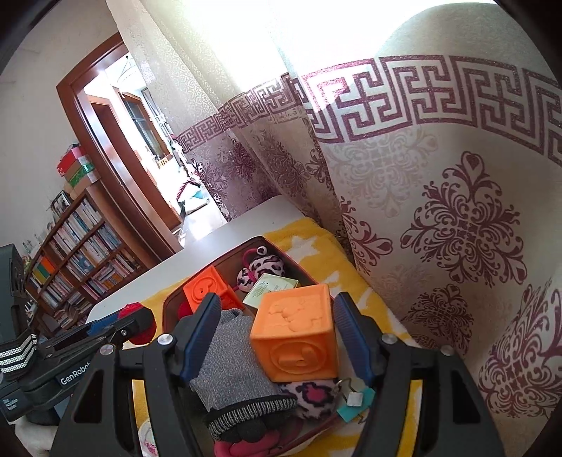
the point at 269,252 z distance from camera = 28.7 centimeters
Euclidean the point at 334,220–the point at 215,103 = 32.0 centimeters
the point at 118,143 range from camera = 189.0 centimeters
depth at the point at 203,180 = 49.3 centimeters
the point at 355,248 depth from viewpoint = 20.3 centimeters
distance from the point at 415,191 to the point at 269,252 = 19.6 centimeters
